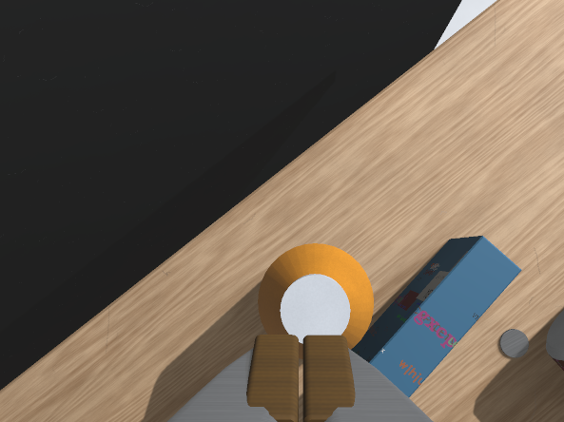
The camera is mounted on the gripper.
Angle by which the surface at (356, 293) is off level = 59°
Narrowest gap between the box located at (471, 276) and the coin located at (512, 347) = 1.6 inches
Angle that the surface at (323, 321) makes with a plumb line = 90°
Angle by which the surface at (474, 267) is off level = 0°
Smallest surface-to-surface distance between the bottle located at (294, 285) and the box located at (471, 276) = 0.6 inches
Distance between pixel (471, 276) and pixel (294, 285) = 4.4 inches
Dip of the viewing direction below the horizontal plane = 84°
